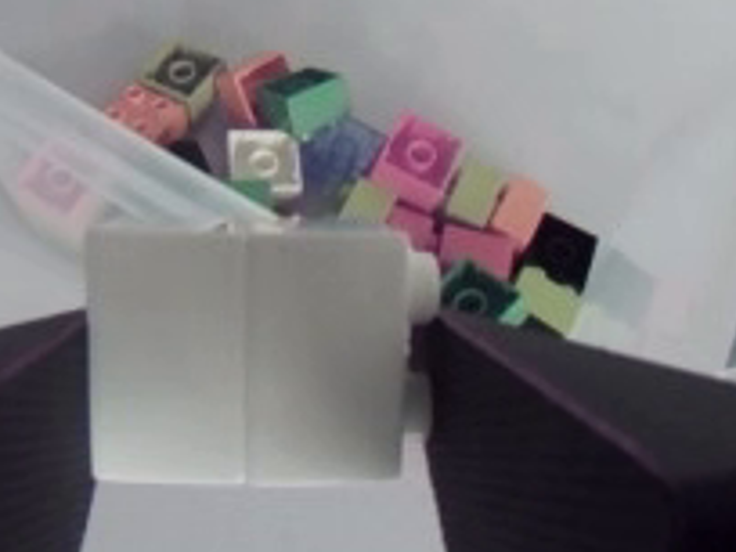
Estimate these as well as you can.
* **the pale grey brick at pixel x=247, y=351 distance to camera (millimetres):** 102
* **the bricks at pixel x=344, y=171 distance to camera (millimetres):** 364
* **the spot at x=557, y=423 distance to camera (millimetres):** 69
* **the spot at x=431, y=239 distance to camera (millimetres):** 353
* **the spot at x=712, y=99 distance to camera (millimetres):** 294
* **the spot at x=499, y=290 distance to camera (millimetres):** 322
